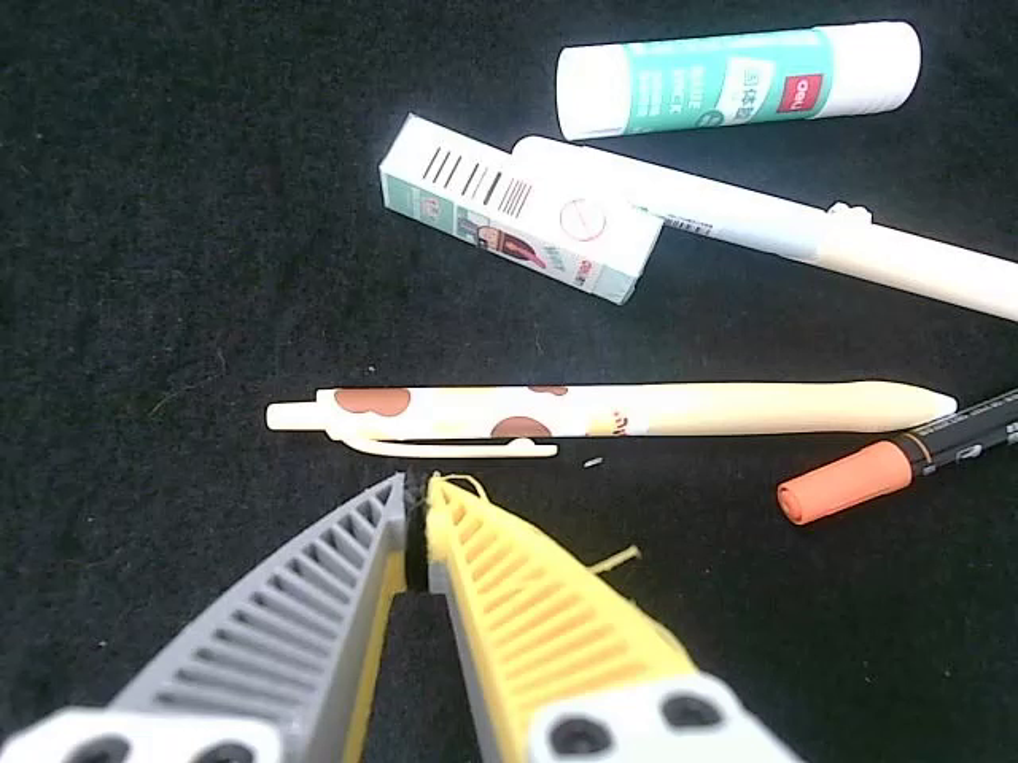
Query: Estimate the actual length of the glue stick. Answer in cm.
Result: 8.8cm
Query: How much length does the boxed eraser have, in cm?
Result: 6.2cm
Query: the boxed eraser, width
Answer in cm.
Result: 2.1cm
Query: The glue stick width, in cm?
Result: 2.1cm
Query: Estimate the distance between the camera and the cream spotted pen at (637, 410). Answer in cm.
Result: 15.5cm
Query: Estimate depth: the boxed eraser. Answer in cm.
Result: 16.1cm
